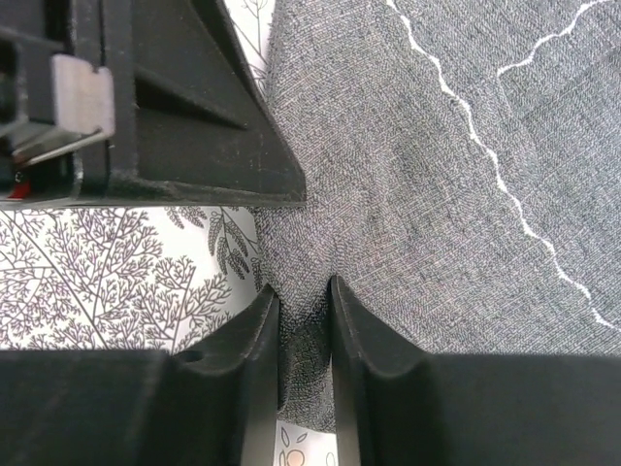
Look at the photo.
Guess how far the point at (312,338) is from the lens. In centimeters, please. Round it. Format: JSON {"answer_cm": 14}
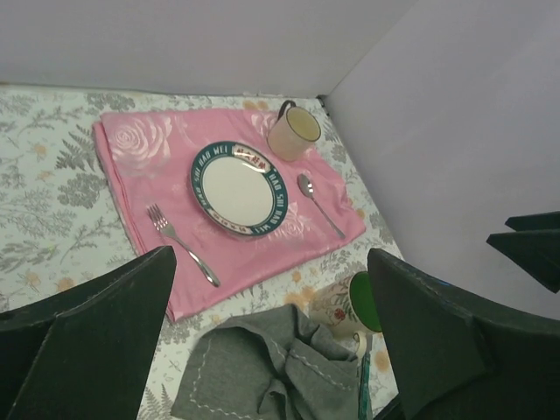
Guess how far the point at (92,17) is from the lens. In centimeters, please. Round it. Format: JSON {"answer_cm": 49}
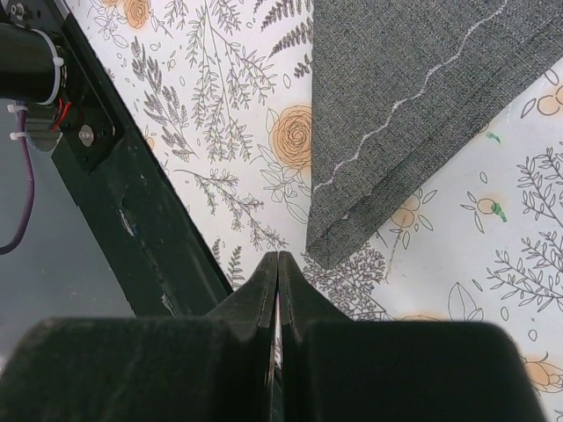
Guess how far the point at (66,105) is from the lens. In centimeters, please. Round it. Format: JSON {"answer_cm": 33}
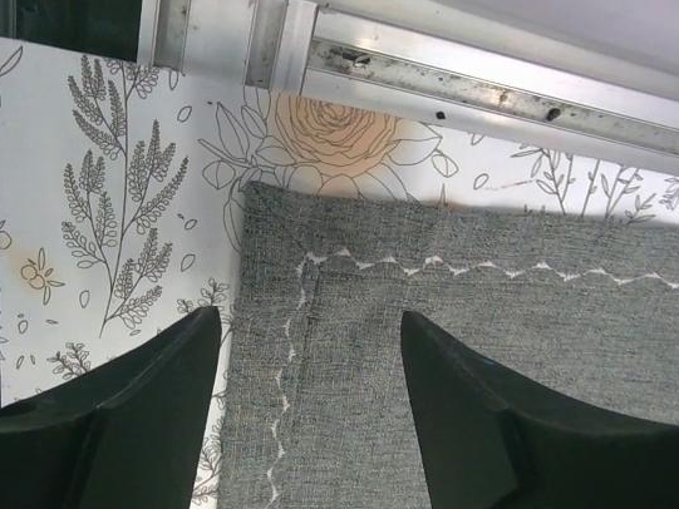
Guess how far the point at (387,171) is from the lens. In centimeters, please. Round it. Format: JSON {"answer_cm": 16}
